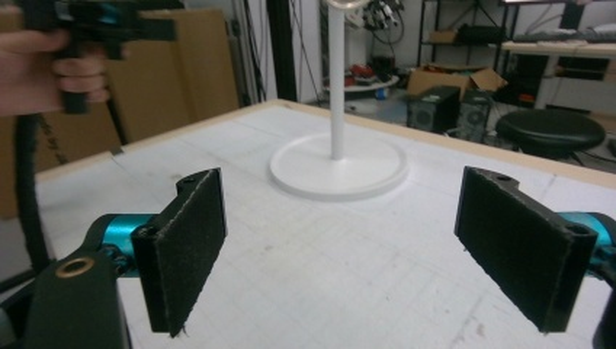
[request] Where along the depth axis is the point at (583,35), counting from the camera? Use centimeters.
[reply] Approximately 133.7 centimeters.
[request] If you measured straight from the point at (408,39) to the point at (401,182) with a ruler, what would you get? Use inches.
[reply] Straight line: 134.4 inches.
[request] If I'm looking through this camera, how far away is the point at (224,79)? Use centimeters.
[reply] 204.9 centimeters, roughly.
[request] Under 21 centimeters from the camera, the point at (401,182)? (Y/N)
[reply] N.
